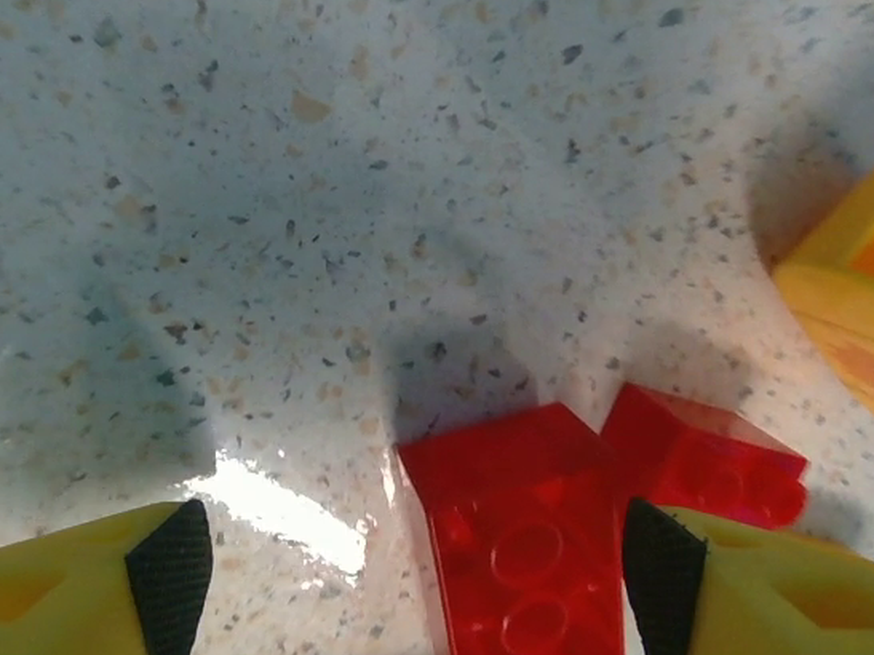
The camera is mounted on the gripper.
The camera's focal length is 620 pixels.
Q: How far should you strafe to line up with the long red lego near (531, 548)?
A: 1.8 centimeters right
